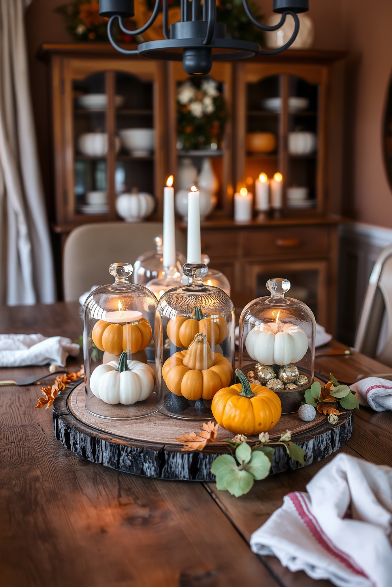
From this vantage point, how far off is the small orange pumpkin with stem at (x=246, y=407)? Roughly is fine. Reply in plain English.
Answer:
I'd say 1.2 m.
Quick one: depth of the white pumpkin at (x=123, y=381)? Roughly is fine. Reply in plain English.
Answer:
Looks like 1.3 m.
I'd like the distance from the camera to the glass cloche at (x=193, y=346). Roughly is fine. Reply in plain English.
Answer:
Its depth is about 1.3 m.
